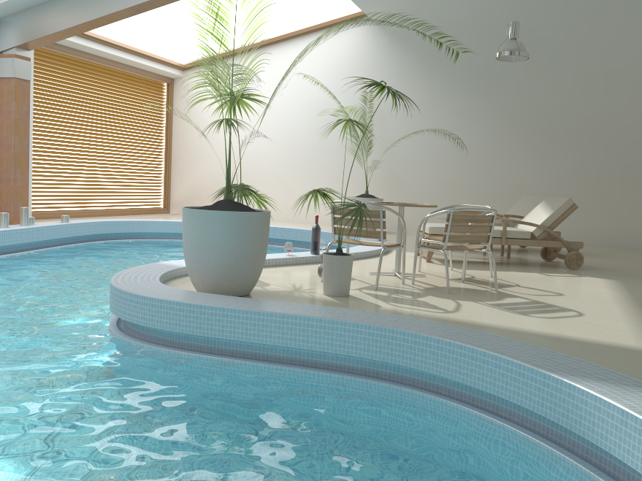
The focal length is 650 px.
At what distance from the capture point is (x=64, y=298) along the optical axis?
228 inches

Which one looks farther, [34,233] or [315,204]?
[34,233]

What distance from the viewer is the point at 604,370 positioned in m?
2.98

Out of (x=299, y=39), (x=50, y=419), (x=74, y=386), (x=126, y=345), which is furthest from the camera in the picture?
(x=299, y=39)

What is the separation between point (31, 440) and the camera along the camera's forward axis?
2.76 m

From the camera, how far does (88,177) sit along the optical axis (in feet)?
41.1

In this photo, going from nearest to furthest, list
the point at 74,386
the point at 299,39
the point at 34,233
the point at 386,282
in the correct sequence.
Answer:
the point at 74,386 < the point at 386,282 < the point at 34,233 < the point at 299,39

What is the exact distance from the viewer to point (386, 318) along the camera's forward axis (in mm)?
3925

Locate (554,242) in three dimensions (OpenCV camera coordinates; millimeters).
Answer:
(2817, 26, 7721)

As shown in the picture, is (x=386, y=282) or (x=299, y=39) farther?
(x=299, y=39)

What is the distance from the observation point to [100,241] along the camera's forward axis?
10.6 metres

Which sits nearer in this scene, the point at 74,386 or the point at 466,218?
the point at 74,386

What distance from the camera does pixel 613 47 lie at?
1137 cm

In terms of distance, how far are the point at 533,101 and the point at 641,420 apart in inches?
411

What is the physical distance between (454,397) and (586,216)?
9.24 m

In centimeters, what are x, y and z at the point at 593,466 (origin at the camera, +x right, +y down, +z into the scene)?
(116, 96, 272)

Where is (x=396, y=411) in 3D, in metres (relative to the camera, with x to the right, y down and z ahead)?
(0.38, 0.87, 3.29)

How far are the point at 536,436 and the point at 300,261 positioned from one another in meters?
4.17

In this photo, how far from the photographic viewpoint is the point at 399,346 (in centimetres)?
366

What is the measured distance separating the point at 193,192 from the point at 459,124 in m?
6.01

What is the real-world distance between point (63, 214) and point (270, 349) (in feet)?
28.6

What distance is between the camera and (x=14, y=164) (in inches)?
388

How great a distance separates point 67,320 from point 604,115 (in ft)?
32.8
